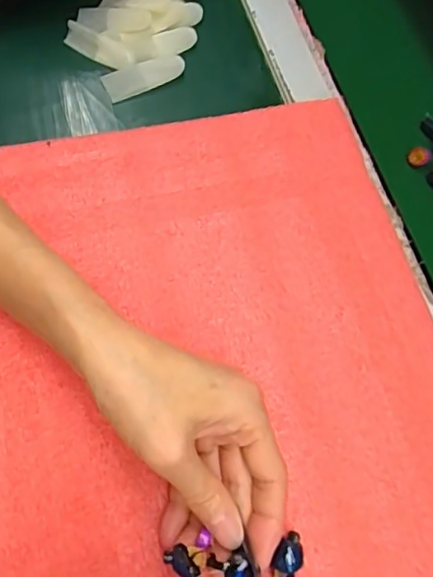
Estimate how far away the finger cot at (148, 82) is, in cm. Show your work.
Edges: (105, 90), (185, 62)
Real size ~ 6.0 cm
Size in the image = sqrt((185 - 105)**2 + (90 - 62)**2) = 85 px
Focal length ~ 540 px
Distance = focal length * real size / size in the image = 540 * 6.0 / 85 = 38.1 cm
